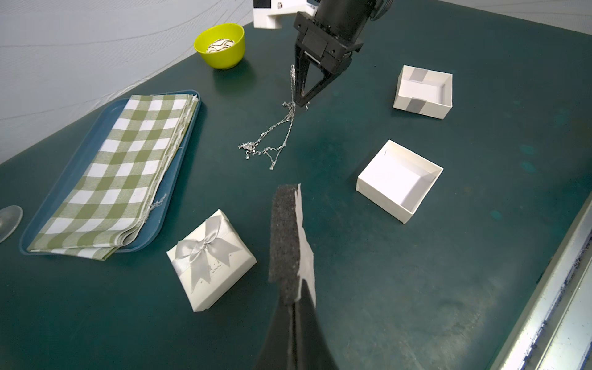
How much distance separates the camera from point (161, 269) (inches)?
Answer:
10.4 inches
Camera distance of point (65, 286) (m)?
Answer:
0.270 metres
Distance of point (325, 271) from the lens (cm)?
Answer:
23.8 centimetres
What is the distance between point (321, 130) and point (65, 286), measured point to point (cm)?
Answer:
41.0 centimetres
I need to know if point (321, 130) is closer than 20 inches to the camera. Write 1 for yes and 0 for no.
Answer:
1
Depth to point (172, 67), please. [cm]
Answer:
51.7 centimetres
